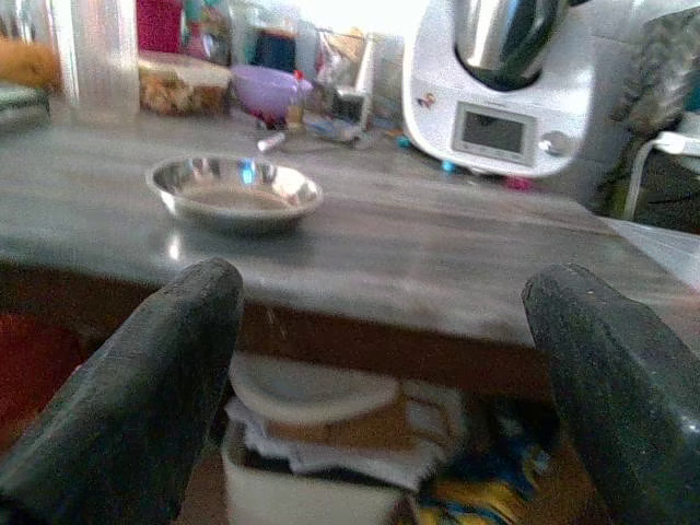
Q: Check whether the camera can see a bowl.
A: yes
